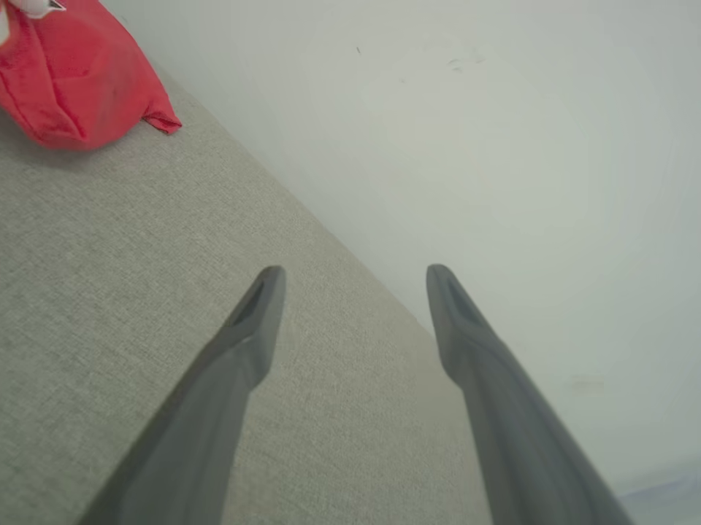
Which one's nearer, the garment at x=64, y=81 or the spot at pixel x=253, y=85? Tell me briefly.
The garment at x=64, y=81 is in front.
Is the spot at pixel x=422, y=359 more distant from the camera than 80 centimeters?
no
Let me know the depth of the spot at pixel x=190, y=78. Tell me briefly.
55.3 centimeters or so.
